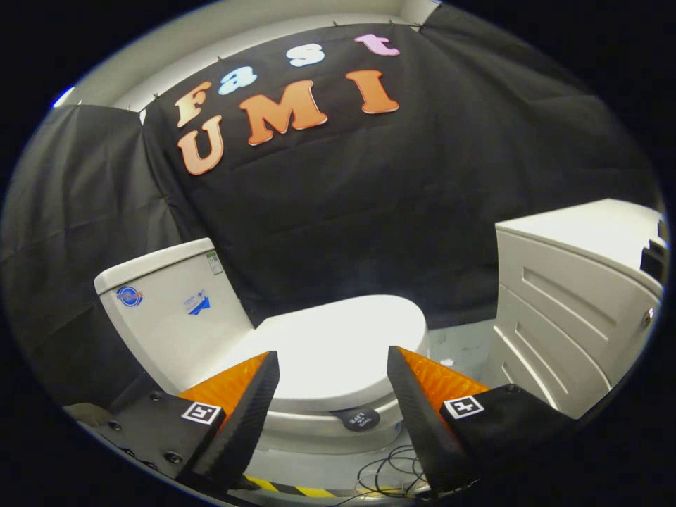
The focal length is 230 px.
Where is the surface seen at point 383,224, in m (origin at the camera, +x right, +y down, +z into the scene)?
(0.234, -0.173, 1.145)

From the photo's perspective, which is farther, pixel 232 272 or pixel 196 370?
pixel 232 272

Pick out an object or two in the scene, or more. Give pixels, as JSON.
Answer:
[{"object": "yellow-black striped tape", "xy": [290, 489]}, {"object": "small dark round tag", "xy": [359, 419]}]

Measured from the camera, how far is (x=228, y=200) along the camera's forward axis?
4.013 feet

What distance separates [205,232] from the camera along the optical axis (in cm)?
132.5

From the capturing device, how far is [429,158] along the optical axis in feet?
3.20

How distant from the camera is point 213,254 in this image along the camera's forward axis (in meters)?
0.66

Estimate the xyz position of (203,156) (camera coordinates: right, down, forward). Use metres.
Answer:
(-0.839, -0.709, 1.118)

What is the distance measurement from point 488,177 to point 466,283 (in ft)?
2.32

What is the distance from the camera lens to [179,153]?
114.6 cm

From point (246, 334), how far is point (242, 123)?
125.8 centimetres

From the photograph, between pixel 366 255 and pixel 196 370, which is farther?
pixel 366 255

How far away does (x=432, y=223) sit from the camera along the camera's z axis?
1095mm

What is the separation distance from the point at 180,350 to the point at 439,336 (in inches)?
53.53

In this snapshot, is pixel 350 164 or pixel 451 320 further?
pixel 451 320

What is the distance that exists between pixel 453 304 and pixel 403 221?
2.248ft

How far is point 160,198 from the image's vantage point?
115.8 cm

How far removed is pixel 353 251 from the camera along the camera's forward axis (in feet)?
4.01
